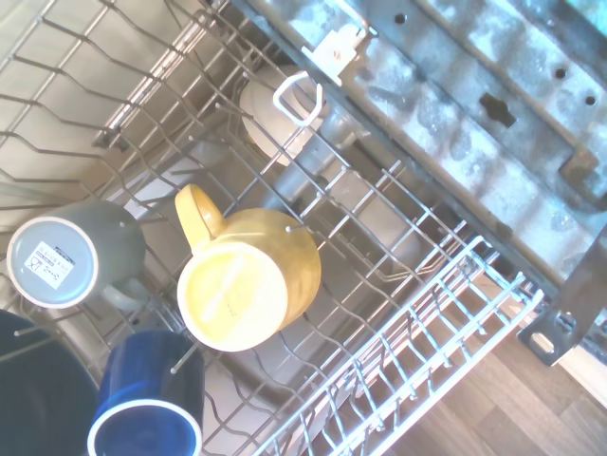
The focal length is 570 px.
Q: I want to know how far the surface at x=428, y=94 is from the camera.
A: About 289 millimeters
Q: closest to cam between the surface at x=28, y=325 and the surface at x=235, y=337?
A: The surface at x=235, y=337
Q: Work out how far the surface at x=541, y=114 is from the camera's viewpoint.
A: About 281 millimeters
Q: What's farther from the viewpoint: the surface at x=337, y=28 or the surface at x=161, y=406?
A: The surface at x=161, y=406
